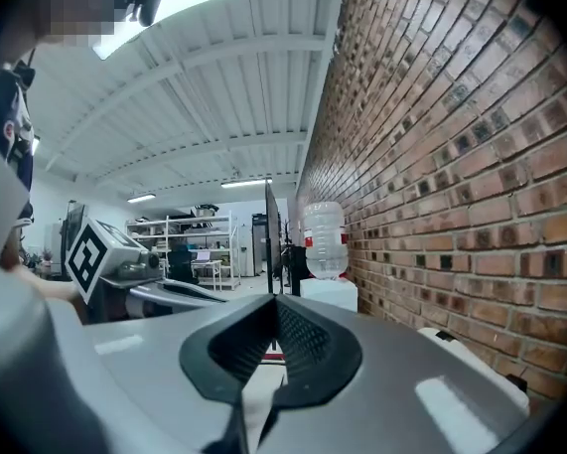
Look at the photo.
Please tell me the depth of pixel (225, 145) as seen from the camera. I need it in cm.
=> That's 224.7 centimetres.
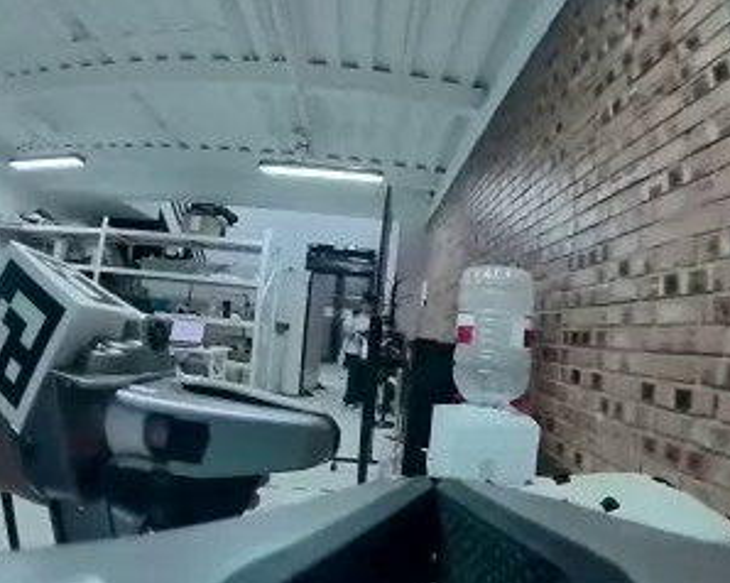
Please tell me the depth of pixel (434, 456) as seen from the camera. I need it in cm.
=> That's 111.4 centimetres.
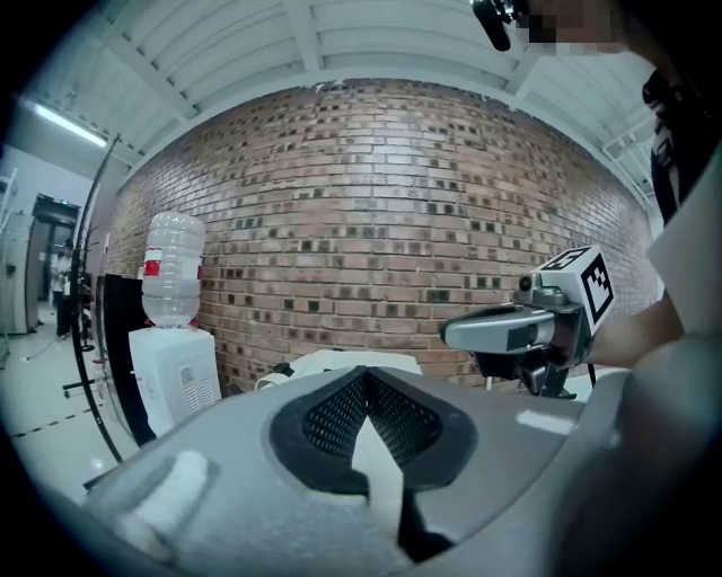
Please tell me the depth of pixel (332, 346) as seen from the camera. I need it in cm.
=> That's 65.4 centimetres.
